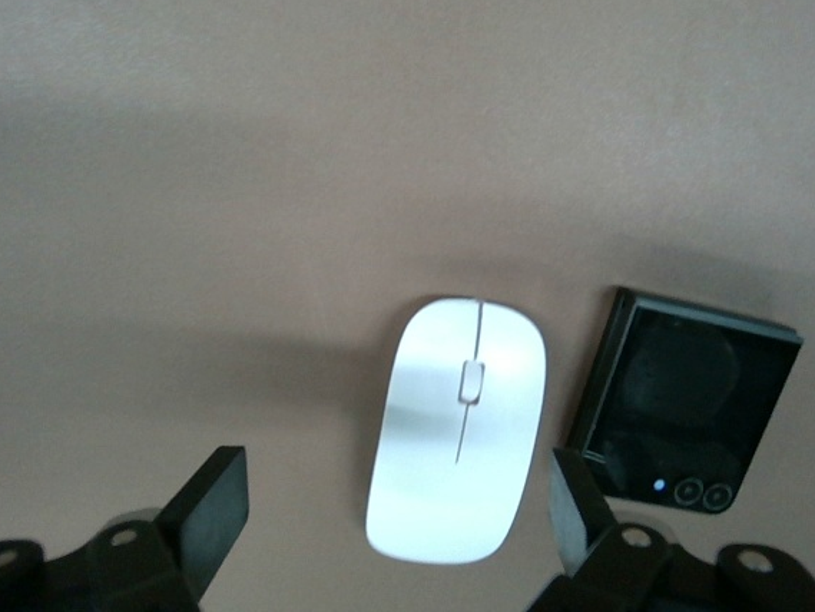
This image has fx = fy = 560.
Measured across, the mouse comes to 56 millimeters.
